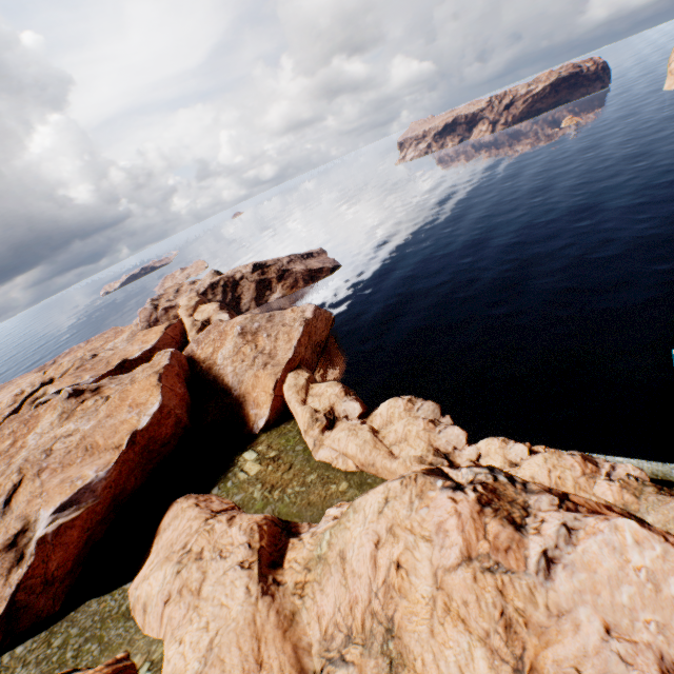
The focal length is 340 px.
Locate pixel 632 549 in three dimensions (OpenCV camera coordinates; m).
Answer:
(14.07, 10.10, 16.05)

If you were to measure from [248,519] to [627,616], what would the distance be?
76.2ft

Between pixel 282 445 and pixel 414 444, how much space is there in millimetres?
15866

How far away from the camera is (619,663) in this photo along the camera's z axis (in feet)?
46.4

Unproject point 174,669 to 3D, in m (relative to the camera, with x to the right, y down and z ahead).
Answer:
(-8.96, 18.30, 18.56)

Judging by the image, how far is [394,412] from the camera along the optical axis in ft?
123

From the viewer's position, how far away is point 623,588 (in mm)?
15586

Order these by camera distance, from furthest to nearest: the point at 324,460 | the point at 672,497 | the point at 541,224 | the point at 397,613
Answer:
1. the point at 541,224
2. the point at 324,460
3. the point at 672,497
4. the point at 397,613

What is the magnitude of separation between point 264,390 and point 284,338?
965 centimetres

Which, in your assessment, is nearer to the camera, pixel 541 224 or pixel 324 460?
pixel 324 460

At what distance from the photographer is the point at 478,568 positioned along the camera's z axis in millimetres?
17156

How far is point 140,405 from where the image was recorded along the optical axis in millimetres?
40781

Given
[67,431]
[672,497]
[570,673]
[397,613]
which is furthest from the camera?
[67,431]

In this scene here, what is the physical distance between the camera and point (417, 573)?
58.7ft

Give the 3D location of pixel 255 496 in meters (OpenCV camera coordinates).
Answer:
(-7.95, 15.55, 32.84)

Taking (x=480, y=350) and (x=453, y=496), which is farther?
(x=480, y=350)

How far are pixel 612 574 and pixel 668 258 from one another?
151ft

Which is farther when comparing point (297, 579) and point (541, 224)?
point (541, 224)

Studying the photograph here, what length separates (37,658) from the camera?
2330 centimetres

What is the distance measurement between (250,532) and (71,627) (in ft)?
49.6

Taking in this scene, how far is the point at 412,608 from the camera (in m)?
17.3

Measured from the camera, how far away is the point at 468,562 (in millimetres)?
17344

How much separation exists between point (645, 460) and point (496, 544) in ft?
57.9
